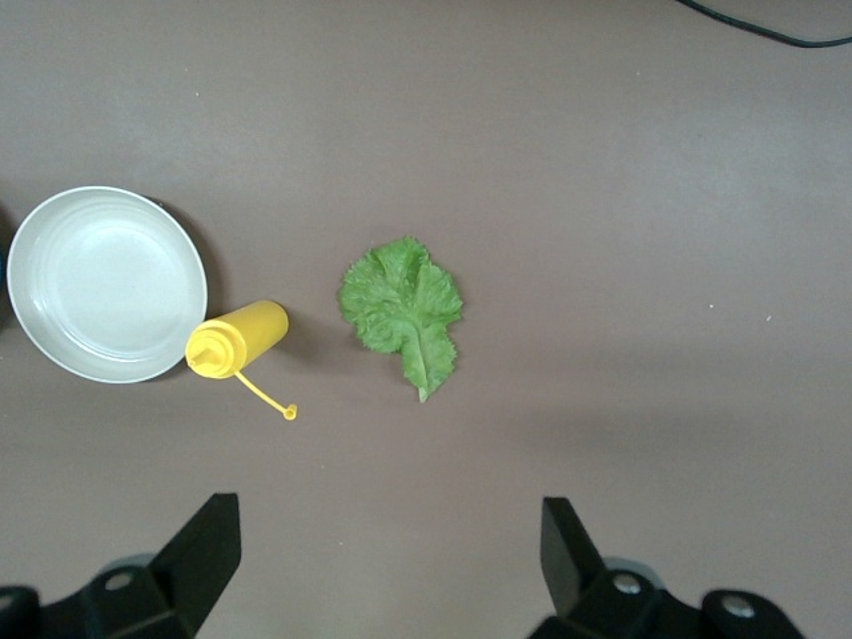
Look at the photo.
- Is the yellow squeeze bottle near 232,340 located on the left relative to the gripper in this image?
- yes
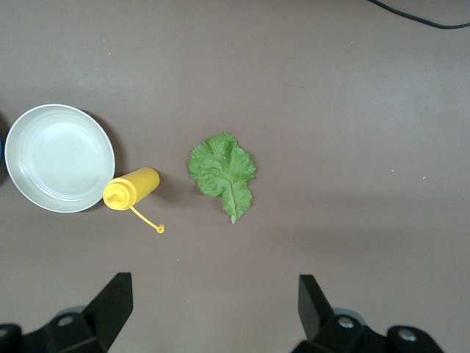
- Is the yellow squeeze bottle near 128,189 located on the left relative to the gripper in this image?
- yes
